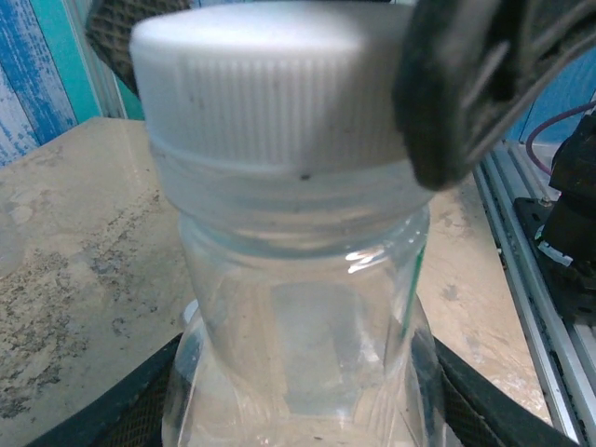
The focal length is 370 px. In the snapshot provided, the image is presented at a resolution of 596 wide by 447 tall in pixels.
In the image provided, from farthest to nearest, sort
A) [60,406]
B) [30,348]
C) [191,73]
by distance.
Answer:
[30,348]
[60,406]
[191,73]

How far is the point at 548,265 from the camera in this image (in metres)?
0.375

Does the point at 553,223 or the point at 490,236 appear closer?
the point at 553,223

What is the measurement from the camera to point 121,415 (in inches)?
2.53

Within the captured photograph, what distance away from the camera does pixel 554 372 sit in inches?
11.53

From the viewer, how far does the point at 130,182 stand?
1.706 feet

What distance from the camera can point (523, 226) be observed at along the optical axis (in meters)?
0.438

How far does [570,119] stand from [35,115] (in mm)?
901

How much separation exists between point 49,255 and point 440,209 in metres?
0.465

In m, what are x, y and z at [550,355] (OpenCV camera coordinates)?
(0.215, 0.112, 0.307)

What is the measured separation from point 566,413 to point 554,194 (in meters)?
0.338

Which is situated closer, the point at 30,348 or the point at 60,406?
the point at 60,406

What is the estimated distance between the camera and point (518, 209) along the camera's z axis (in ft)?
1.514

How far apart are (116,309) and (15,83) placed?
18.91 inches

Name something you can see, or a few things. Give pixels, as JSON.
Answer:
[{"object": "clear bottle", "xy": [298, 308]}]

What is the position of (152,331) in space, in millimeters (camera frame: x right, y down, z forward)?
(-130, 94, 319)

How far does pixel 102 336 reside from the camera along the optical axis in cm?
31.3

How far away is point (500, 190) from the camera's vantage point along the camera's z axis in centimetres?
51.0
